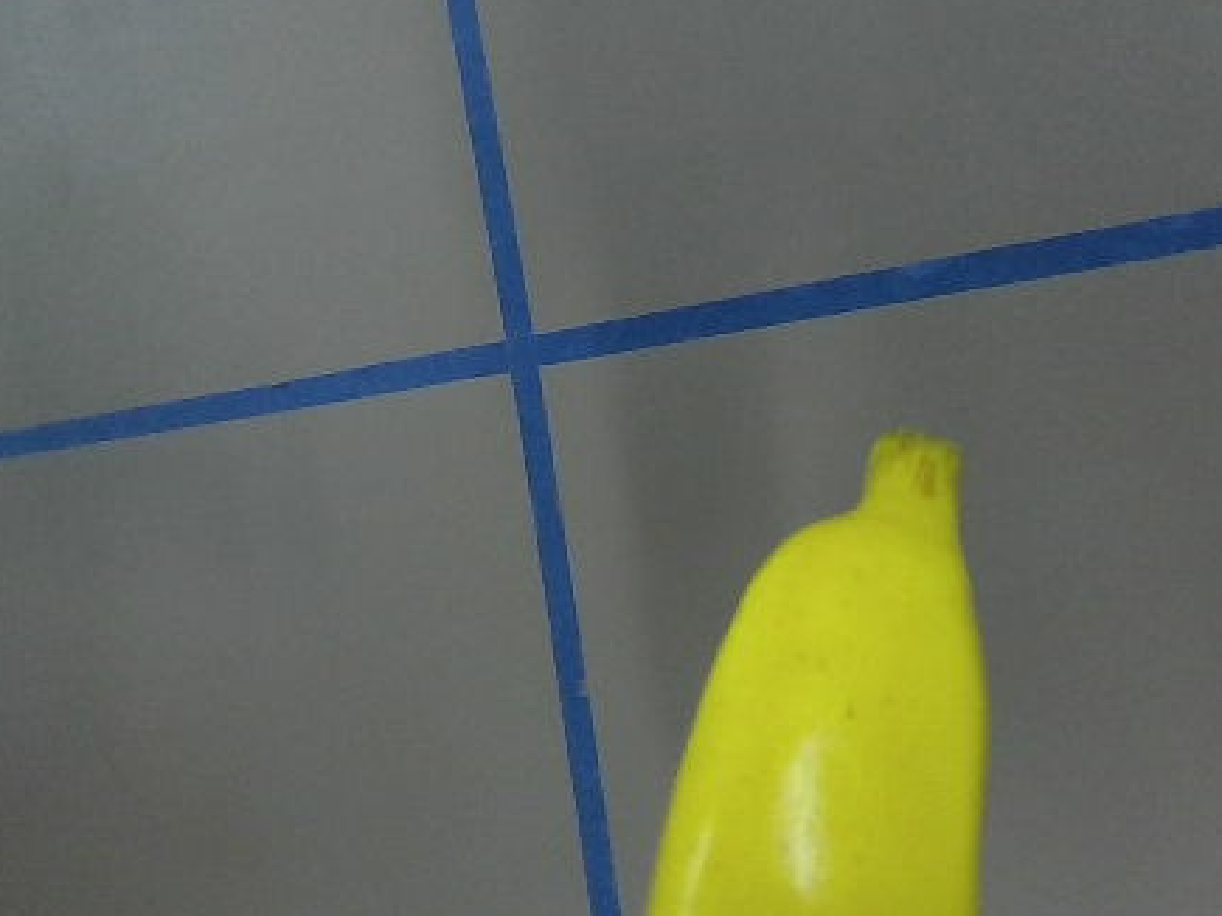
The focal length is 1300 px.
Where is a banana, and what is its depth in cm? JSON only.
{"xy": [824, 827], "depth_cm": 14.3}
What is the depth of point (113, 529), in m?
0.467
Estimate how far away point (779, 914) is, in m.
0.138
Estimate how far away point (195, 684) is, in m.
0.453
